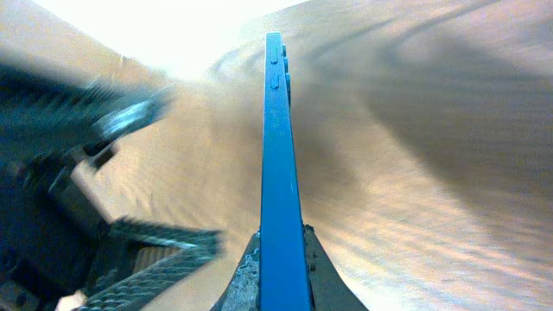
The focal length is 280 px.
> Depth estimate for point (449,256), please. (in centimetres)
18.5cm
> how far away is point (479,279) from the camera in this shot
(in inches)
6.7in
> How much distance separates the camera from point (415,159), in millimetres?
221mm
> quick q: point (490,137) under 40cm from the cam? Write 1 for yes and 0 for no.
1
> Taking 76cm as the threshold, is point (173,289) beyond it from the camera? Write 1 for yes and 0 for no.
0
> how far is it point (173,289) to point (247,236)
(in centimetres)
12.8cm
